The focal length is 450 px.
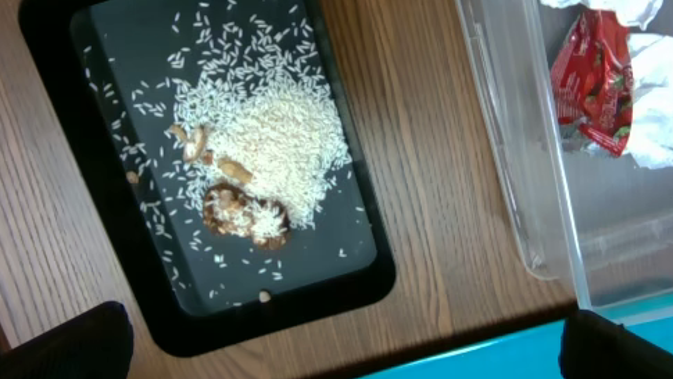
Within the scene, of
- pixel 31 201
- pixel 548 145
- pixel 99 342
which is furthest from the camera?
pixel 31 201

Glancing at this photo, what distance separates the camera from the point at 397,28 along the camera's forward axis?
1.067ft

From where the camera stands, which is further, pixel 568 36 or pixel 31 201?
pixel 31 201

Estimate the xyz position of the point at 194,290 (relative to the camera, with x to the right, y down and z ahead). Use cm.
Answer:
(-11.4, 8.1, 36.9)

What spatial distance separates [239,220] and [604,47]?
11.14 inches

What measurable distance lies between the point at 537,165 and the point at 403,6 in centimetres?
15.5

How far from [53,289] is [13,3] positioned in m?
0.217

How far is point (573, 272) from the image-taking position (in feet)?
0.866

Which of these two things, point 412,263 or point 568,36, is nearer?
point 568,36

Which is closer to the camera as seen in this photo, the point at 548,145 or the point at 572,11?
the point at 548,145

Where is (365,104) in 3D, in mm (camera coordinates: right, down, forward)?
(22, -64, 338)

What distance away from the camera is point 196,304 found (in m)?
0.372

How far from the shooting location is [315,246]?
0.362 meters

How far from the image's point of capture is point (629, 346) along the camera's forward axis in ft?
0.247

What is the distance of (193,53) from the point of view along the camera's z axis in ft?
1.057

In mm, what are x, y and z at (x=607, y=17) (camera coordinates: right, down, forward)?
(183, -116, 292)

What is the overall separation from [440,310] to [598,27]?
0.247 meters

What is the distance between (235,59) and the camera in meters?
0.324

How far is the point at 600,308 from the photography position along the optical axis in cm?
37.5

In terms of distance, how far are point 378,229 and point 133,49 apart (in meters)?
0.224

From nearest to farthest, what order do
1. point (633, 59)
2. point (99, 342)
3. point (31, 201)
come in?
point (99, 342)
point (633, 59)
point (31, 201)

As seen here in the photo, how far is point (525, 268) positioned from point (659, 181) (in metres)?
0.130

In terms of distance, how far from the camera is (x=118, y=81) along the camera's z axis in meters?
0.325
